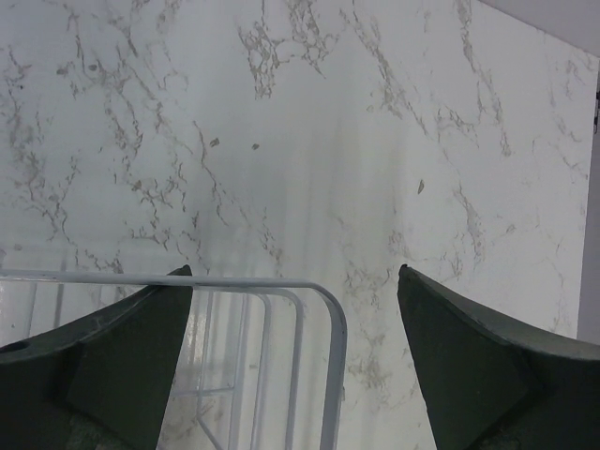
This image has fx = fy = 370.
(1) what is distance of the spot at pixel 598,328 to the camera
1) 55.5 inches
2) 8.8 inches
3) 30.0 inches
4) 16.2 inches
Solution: 4)
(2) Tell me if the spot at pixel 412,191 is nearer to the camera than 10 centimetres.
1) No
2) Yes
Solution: 1)
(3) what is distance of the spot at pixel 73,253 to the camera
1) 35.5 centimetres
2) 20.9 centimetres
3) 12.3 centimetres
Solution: 2)
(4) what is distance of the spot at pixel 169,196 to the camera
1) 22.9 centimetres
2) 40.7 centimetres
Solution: 1)
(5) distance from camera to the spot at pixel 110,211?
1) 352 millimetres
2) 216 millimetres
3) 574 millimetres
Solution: 2)
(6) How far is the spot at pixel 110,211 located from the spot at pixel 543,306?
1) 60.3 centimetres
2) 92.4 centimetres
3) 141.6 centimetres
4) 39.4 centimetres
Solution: 4)
